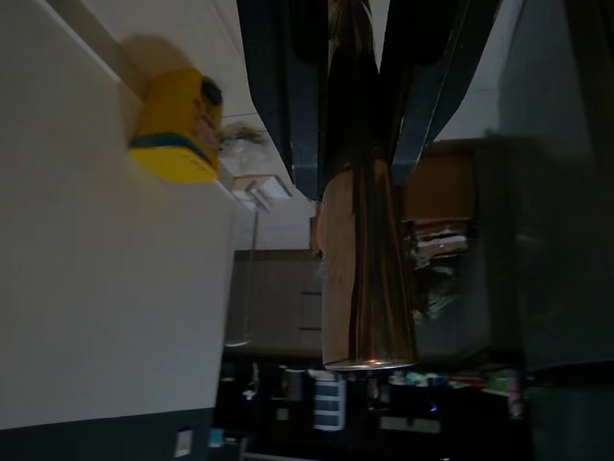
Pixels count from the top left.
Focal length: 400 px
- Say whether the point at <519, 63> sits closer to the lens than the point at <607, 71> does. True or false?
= false
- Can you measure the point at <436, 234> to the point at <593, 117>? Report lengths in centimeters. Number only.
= 70.7
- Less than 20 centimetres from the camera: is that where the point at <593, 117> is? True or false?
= false
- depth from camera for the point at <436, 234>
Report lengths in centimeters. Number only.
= 122.1
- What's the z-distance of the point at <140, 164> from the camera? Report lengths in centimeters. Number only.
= 104.8
